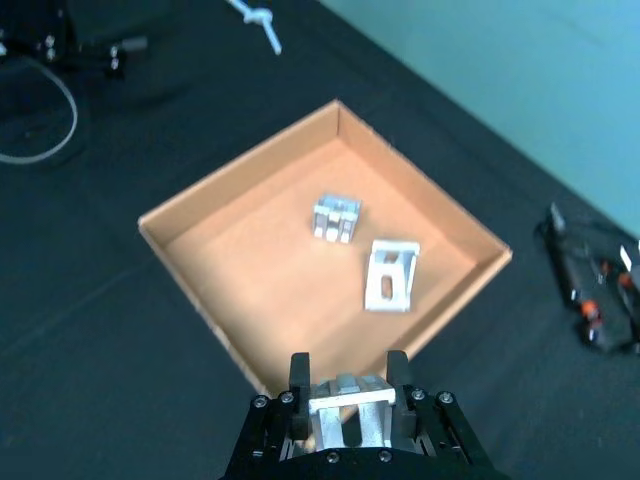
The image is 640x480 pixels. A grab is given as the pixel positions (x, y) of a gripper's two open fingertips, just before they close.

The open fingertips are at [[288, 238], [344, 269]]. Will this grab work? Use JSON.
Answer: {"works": false, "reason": "misses"}

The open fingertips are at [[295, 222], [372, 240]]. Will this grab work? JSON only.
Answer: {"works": true}

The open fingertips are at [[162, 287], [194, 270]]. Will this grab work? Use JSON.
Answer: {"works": true}

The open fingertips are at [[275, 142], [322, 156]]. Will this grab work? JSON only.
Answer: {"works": false, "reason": "off_balance"}

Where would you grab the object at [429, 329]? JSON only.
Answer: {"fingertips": [[420, 296], [461, 336]]}

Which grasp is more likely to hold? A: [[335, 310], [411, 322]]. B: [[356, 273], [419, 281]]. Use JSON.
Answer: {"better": "B", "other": "slips"}

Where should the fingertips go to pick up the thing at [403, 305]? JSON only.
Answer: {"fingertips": [[351, 278], [424, 283]]}

